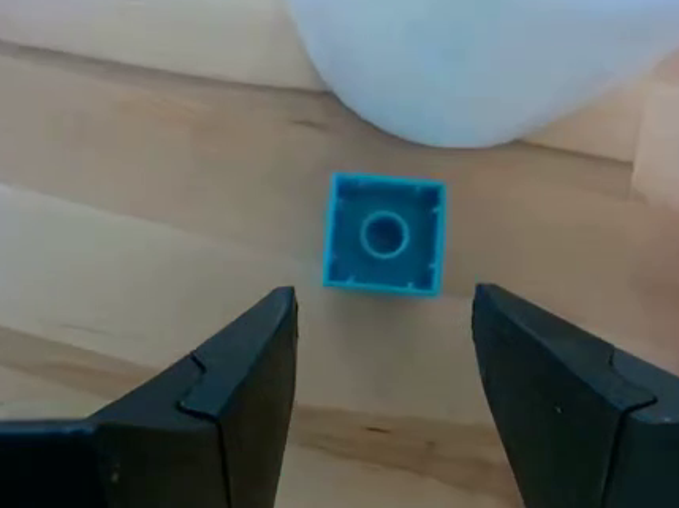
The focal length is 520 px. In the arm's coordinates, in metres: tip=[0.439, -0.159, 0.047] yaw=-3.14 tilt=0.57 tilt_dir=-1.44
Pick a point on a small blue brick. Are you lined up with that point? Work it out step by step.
Small blue brick: pixel (382, 236)
Where the gripper would land: (395, 321)
Error right in the picture ≈ -0.004 m
Error up in the picture ≈ 0.023 m
Picture right, in the arm's axes = (cos(yaw), sin(yaw)) = (cos(-3.14), sin(-3.14)) = (-1.000, -0.002)
Picture up, in the arm's axes = (-sin(yaw), cos(yaw)) = (0.002, -1.000)
Move = error right × picture right + error up × picture up = -0.004 × (-1.000, -0.002) + 0.023 × (0.002, -1.000) = (0.004, -0.023) m
Target = tip + move = (0.439, -0.159) + (0.004, -0.023) = (0.443, -0.182) m
Length of the move = √(0.004² + (-0.023)²) = 0.023 m
Lined up (within 0.02 m)? 0.023 ≥ 0.02, so no
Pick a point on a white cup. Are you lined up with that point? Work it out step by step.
White cup: pixel (537, 40)
Where the gripper would land: (395, 321)
Error right in the picture ≈ 0.024 m
Error up in the picture ≈ 0.046 m
Picture right, in the arm's axes = (cos(yaw), sin(yaw)) = (cos(-3.14), sin(-3.14)) = (-1.000, -0.002)
Picture up, in the arm's axes = (-sin(yaw), cos(yaw)) = (0.002, -1.000)
Move = error right × picture right + error up × picture up = 0.024 × (-1.000, -0.002) + 0.046 × (0.002, -1.000) = (-0.024, -0.046) m
Target = tip + move = (0.439, -0.159) + (-0.024, -0.046) = (0.415, -0.205) m
Length of the move = √((-0.024)² + (-0.046)²) = 0.052 m
Lined up (within 0.02 m)? 0.052 ≥ 0.02, so no
